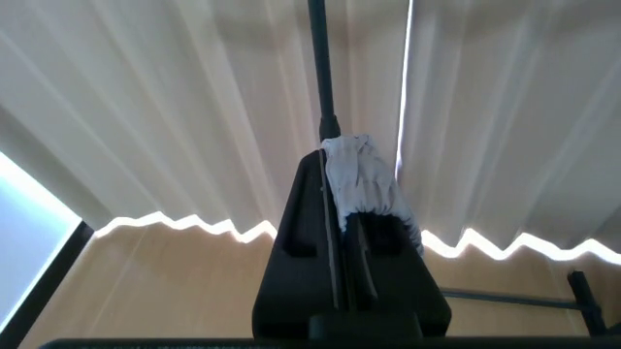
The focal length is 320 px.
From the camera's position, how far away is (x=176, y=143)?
95.8 centimetres

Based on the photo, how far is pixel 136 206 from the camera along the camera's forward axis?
4.287 feet

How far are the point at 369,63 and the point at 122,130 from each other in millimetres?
745

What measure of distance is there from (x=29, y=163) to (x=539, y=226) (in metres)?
1.74

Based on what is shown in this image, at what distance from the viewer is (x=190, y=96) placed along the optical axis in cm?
80.7

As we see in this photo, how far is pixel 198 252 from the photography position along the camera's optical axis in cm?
130.0

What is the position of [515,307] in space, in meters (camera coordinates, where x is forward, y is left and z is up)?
(0.994, -0.670, -0.430)

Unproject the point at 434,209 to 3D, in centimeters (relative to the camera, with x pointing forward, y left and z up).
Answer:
(101.2, -41.2, -11.7)

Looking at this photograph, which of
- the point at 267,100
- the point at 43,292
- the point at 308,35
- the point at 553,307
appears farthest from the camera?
the point at 43,292

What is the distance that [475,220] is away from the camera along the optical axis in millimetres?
1029

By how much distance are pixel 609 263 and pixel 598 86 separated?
0.75 metres

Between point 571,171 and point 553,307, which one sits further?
point 553,307

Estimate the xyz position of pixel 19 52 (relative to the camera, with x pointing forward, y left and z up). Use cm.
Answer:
(78.9, 71.2, 30.0)

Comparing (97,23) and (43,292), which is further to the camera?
(43,292)

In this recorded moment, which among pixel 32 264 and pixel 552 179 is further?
pixel 32 264

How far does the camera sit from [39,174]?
45.29 inches

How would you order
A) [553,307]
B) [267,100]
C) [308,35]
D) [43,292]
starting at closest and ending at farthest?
[308,35] < [267,100] < [553,307] < [43,292]

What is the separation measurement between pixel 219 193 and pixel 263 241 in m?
0.29

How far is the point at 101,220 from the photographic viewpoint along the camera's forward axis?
140.5cm

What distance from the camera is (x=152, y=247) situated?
1.35 m

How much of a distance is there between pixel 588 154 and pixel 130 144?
1.26 m

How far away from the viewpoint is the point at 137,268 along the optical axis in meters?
1.30

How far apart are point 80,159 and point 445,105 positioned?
3.881 feet
